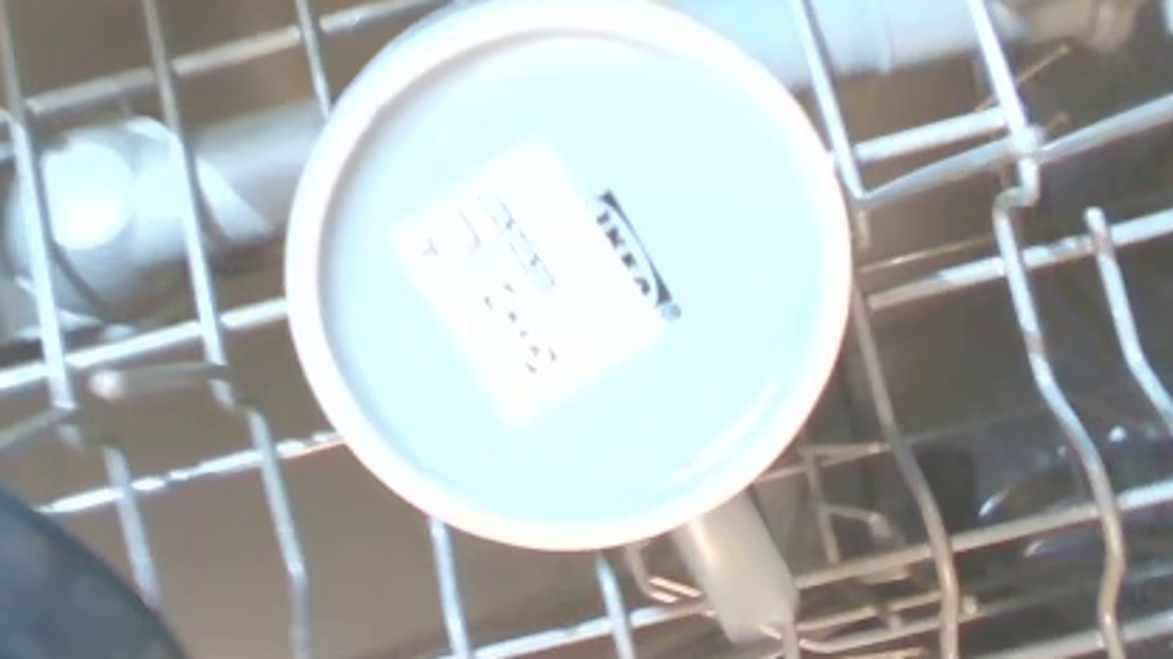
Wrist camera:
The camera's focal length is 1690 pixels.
Give me the depth of the white barcode sticker seen at [541, 304].
(1) 50cm
(2) 23cm
(3) 105cm
(4) 223cm

2

Does a 6cm opening suffice to grasp the white barcode sticker seen at [541, 304] across its width?
(1) No
(2) Yes

2

